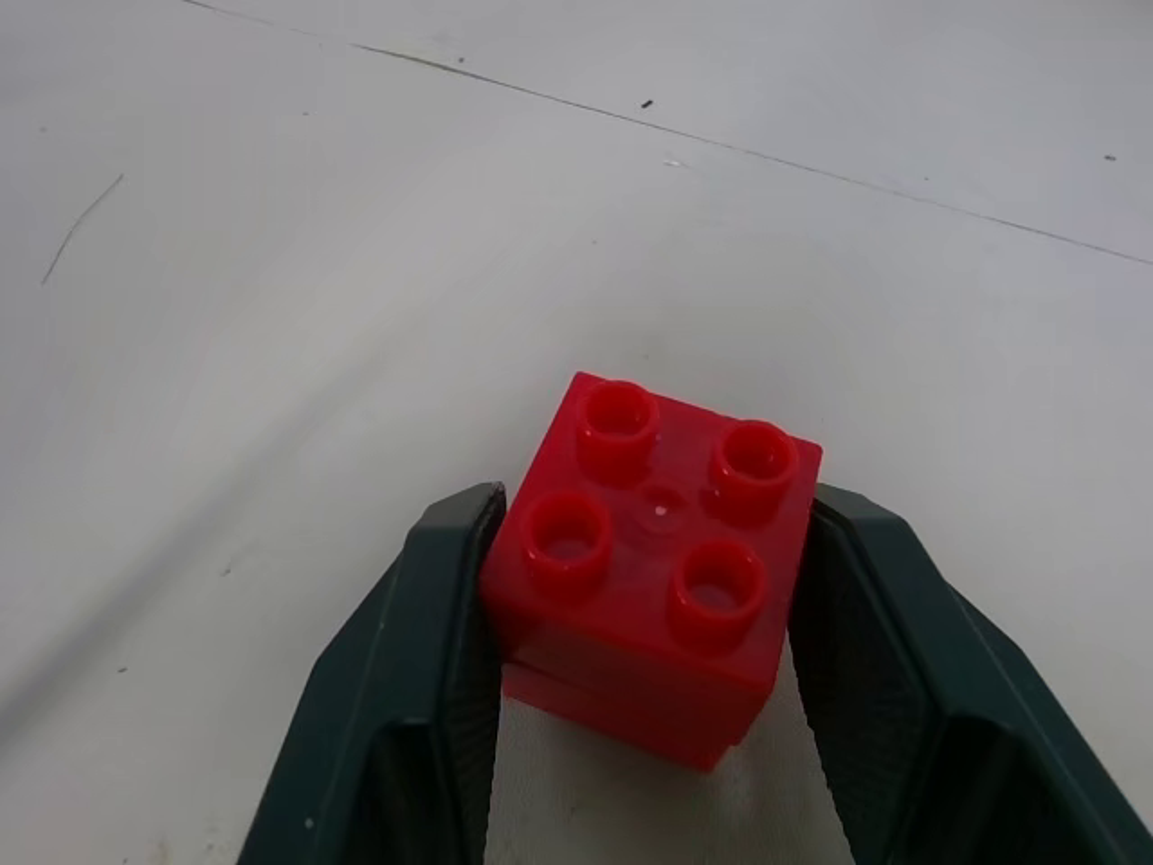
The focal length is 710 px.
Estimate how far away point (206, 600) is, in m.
0.108
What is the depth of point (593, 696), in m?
0.084
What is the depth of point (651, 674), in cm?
7.4
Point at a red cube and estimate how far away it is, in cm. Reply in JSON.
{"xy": [656, 561], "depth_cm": 7.5}
